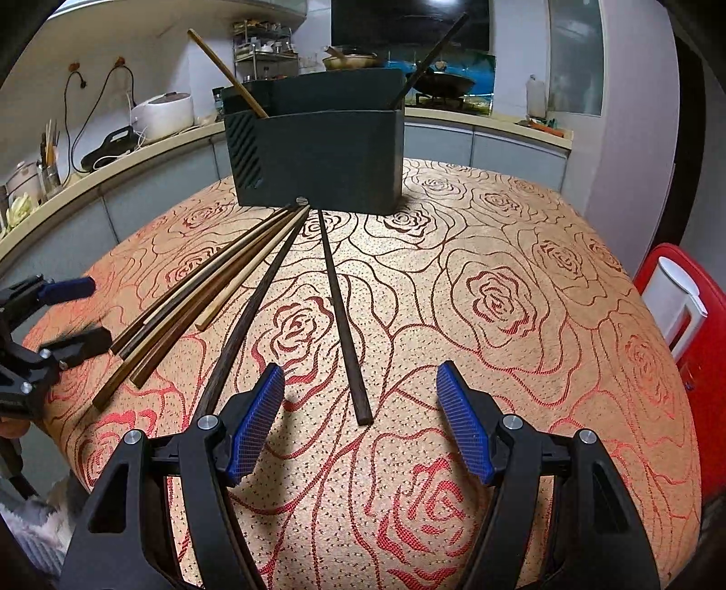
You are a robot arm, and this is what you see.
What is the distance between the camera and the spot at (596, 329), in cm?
15.6 cm
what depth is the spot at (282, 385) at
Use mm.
117 mm
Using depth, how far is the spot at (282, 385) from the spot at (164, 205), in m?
0.824 m
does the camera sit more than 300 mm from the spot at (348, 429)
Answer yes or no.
no
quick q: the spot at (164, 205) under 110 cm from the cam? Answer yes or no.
yes
